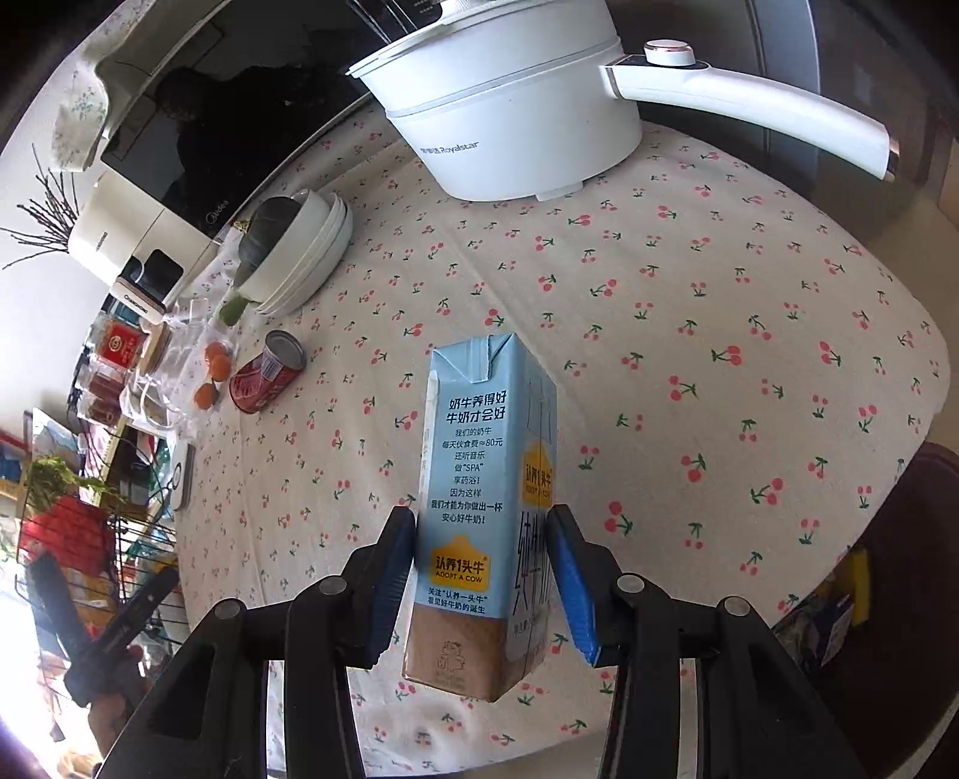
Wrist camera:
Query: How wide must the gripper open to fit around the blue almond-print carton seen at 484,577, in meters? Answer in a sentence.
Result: Edge to edge, the blue almond-print carton seen at 484,577 spans 0.038 meters.
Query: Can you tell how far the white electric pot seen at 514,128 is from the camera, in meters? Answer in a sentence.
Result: The white electric pot seen at 514,128 has a depth from the camera of 0.201 meters.
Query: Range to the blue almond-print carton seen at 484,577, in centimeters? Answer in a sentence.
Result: From the viewpoint of this photo, the blue almond-print carton seen at 484,577 is 9.1 centimeters away.
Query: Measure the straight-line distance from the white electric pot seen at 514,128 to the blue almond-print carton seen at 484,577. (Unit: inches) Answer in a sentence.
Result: The white electric pot seen at 514,128 and the blue almond-print carton seen at 484,577 sit about 10.8 inches from each other.
